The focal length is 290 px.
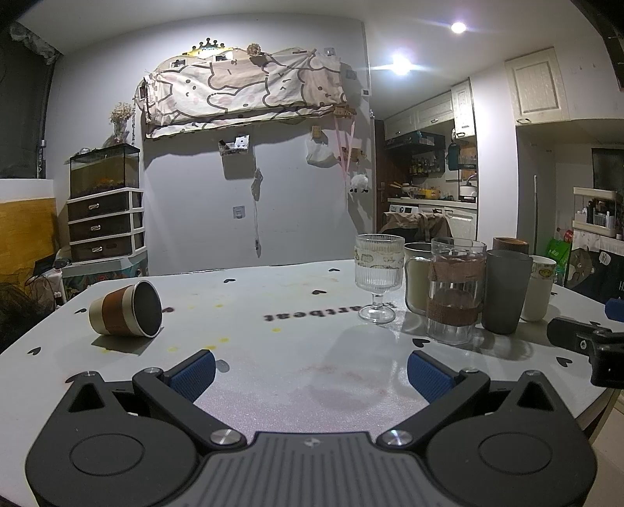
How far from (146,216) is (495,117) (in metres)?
2.23

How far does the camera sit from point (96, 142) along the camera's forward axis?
0.99m

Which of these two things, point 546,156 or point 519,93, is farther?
point 546,156

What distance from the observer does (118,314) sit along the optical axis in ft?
1.07

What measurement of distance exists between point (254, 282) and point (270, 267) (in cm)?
12.8

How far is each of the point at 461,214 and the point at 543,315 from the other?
6.706 feet

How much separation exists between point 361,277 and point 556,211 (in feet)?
7.23

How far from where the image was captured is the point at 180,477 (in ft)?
0.14

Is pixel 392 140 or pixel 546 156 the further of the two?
pixel 392 140

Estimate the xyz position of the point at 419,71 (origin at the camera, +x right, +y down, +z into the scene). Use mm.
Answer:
(826, -1631, 1676)

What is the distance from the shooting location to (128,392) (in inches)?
3.11

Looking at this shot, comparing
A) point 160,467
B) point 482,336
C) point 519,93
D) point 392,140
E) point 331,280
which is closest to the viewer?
point 160,467

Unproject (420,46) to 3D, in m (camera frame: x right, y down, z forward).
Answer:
(0.695, -1.518, 1.292)

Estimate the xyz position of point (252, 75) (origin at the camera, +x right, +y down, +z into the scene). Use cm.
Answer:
(-27.0, -95.7, 105.8)

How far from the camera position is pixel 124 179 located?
943mm

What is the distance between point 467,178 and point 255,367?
2.48 metres

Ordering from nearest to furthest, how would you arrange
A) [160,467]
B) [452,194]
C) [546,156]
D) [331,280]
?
[160,467] → [331,280] → [546,156] → [452,194]

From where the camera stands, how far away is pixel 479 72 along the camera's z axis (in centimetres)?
144.3

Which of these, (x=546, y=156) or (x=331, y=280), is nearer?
(x=331, y=280)

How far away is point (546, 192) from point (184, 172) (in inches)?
90.13

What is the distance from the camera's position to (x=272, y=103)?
3.630 feet

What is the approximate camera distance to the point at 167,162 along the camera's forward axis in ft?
3.68

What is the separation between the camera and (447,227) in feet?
4.71
